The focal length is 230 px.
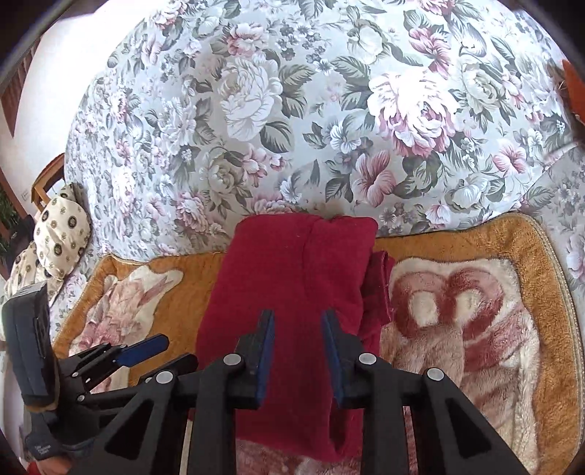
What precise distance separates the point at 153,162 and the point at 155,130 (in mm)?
65

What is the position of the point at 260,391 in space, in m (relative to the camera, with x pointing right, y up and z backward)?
(-0.012, -0.046, -0.068)

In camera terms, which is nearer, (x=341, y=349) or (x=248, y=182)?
(x=341, y=349)

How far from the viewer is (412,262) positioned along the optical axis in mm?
246

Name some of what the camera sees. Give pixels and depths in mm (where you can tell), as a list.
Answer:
- floral bedspread (310, 109): 244 mm
- plush blanket (475, 311): 170 mm
- patterned pillow (62, 234)

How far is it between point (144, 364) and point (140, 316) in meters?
0.12

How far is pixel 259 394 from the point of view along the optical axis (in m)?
0.07

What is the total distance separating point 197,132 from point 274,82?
14.9 centimetres

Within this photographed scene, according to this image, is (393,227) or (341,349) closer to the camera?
(341,349)

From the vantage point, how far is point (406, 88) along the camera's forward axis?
0.19 metres

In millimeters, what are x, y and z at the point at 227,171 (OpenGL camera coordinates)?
(-101, 132, -311)

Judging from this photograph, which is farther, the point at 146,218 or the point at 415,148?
the point at 146,218

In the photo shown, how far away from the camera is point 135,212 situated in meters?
0.42

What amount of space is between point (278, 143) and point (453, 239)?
10.44 inches

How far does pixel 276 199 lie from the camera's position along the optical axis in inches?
12.18

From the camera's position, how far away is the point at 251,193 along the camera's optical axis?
31.5 cm

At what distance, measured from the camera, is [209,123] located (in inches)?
11.45

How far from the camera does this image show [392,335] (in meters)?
0.19
